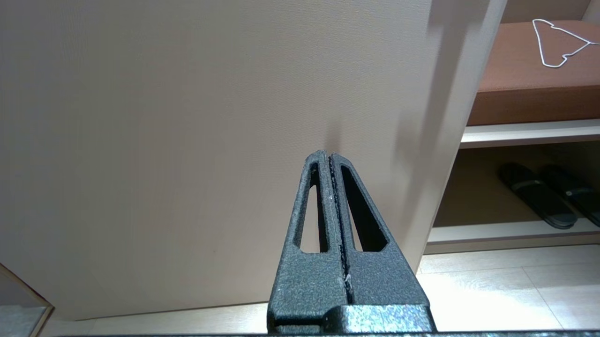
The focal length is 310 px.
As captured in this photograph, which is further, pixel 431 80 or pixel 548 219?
pixel 548 219

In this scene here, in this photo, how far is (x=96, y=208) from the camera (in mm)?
570

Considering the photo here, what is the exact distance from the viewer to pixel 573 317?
30.78 inches

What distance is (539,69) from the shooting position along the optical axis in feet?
2.212

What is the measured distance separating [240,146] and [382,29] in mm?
276

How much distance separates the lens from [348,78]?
1.467 feet

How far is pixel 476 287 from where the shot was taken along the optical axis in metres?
0.844

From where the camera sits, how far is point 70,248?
0.636 m

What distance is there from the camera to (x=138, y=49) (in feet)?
1.313

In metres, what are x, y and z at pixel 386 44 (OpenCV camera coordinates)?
(0.119, -0.176, 0.420)

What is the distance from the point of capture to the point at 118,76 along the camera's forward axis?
1.377 ft

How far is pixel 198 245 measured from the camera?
658 mm

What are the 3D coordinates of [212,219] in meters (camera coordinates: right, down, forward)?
(-0.175, 0.095, 0.610)

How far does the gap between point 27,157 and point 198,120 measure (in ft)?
0.951

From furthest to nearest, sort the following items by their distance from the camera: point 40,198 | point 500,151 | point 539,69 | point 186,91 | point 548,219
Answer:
point 500,151
point 548,219
point 539,69
point 40,198
point 186,91

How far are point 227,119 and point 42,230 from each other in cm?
46.0

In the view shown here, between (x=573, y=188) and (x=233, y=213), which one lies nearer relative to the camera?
(x=233, y=213)

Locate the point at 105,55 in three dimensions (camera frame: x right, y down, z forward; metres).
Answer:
(-0.258, -0.155, 0.401)

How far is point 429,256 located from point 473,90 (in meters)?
0.601

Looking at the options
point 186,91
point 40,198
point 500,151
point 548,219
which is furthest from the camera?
point 500,151

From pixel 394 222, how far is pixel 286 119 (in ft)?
1.137

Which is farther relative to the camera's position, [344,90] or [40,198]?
[40,198]

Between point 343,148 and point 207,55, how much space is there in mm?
257
